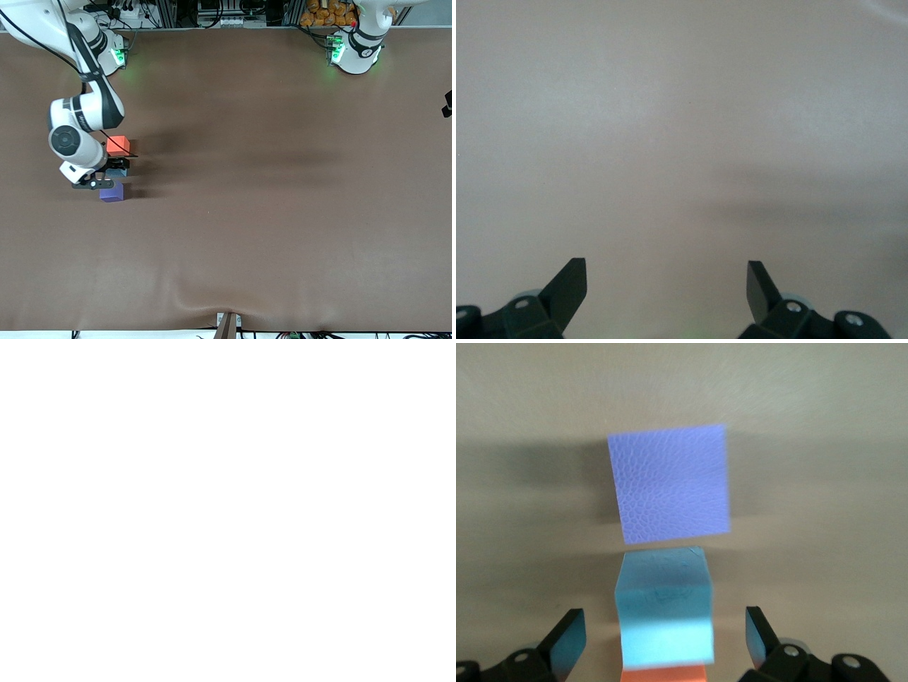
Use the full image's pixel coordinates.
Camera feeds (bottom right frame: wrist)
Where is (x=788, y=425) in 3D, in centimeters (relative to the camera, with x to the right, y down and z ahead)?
(7.6, -6.4, 19.9)

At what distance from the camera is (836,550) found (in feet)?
0.765

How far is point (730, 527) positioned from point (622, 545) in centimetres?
8.7

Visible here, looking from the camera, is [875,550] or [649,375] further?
[875,550]

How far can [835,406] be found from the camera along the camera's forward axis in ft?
0.647

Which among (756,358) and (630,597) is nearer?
(630,597)

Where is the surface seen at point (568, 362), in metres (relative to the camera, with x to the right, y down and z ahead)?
(-0.075, -0.098, 0.176)

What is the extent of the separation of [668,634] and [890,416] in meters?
0.222

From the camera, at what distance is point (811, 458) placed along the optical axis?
20.7 centimetres

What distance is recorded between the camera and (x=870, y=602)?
25.2 cm

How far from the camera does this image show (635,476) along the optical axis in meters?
0.137

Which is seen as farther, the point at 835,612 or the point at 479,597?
the point at 835,612

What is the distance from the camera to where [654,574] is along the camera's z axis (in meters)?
0.172

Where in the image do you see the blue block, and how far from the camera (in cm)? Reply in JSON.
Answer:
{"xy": [665, 612], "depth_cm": 15.3}

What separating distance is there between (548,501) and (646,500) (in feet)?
0.332

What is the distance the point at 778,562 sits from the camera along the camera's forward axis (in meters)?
0.232

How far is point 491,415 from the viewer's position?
182mm

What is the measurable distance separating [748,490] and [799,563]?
3.22 inches
